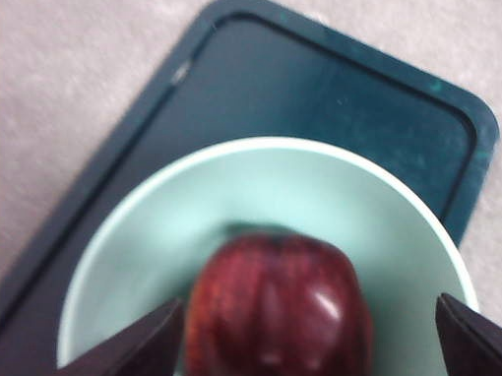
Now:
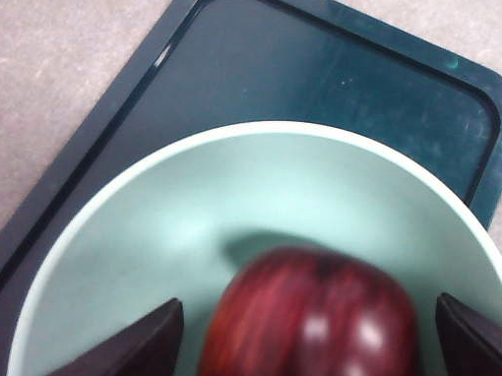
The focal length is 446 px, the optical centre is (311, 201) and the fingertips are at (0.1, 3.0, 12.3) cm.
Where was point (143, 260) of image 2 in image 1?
[161, 257]
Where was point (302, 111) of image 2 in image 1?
[301, 127]
